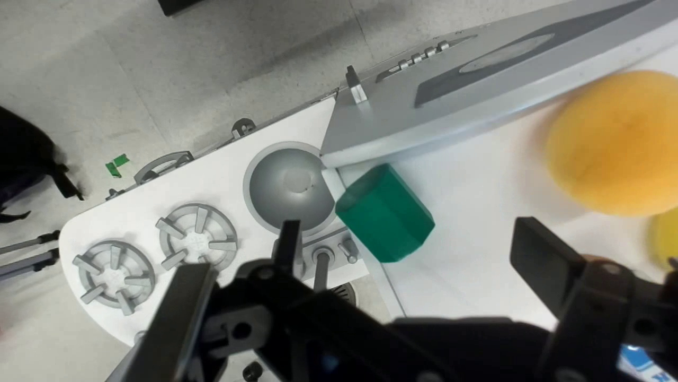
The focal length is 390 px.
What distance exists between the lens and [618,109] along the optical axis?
0.165 metres

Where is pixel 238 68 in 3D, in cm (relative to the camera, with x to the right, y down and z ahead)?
(-26.6, -31.9, 100.6)

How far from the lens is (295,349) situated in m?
0.096

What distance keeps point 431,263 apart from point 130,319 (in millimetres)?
677

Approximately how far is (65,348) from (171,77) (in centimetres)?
103.5

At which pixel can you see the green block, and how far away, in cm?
(384, 215), 19.7 cm

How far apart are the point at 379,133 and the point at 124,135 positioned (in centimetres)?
108.5

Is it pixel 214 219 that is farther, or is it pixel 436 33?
pixel 436 33

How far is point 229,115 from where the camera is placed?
1046 millimetres

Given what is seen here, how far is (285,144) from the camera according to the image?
60.8cm

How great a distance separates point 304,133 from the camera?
1.974 ft

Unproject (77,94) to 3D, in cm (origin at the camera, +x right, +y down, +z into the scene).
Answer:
(-71.1, -26.4, 105.1)

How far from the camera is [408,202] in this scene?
0.204 metres

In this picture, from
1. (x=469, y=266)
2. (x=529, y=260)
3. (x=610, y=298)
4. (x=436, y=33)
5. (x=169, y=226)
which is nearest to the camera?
(x=610, y=298)

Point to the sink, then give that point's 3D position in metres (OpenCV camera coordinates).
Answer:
(289, 185), at (-0.086, -0.010, 0.653)

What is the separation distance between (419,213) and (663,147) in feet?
0.346

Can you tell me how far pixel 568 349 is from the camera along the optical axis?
7.5 cm

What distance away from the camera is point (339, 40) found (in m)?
0.974

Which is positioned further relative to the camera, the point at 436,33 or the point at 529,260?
the point at 436,33
